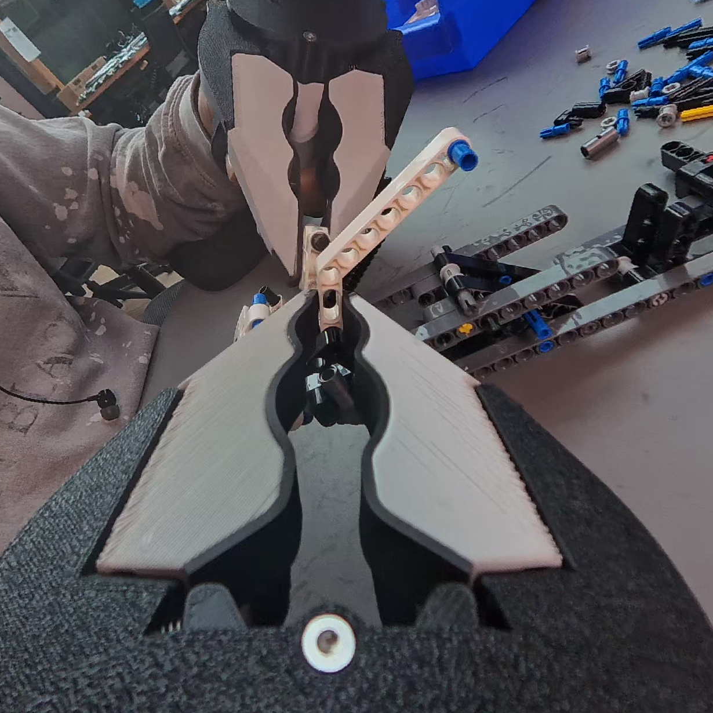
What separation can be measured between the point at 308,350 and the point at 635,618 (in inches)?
3.53

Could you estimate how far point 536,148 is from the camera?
27.4cm

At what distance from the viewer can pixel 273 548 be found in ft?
0.234

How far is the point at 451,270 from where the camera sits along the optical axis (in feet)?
0.558

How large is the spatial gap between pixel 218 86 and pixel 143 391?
0.819 ft

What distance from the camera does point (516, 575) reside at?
6.5cm

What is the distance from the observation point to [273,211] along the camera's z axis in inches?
6.67

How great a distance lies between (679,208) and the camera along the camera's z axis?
0.156 meters

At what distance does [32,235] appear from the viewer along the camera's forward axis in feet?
1.184

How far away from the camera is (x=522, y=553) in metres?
0.067

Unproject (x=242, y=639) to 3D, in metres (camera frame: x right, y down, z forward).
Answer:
(-0.013, 0.031, 0.052)

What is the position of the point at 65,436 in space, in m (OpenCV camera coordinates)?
(-0.195, 0.052, 0.303)

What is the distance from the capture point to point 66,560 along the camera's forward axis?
0.206 feet

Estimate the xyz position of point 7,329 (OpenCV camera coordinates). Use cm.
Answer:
(-23.4, -1.9, 30.0)

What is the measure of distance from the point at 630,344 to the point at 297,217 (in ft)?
0.424
